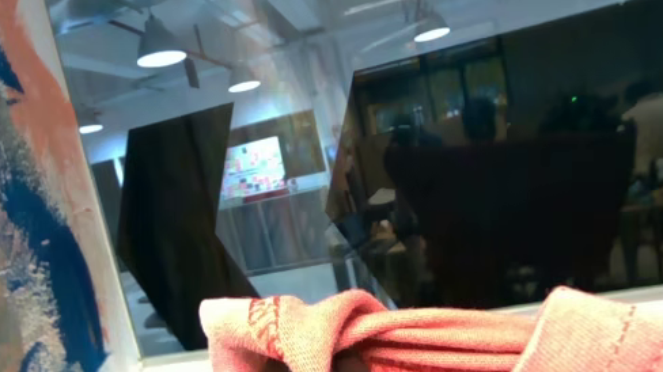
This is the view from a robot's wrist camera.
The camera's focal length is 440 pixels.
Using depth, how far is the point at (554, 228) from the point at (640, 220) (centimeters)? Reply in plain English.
My estimate is 12.5 cm.
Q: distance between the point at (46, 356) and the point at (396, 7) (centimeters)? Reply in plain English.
75.7 cm
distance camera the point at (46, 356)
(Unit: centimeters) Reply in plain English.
Roughly 63.3 cm.
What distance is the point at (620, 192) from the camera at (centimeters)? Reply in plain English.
Somewhere near 69.8 cm.
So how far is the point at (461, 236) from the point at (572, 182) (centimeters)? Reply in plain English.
Looks like 19.0 cm.
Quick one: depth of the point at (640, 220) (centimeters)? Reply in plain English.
Roughly 69.9 cm.
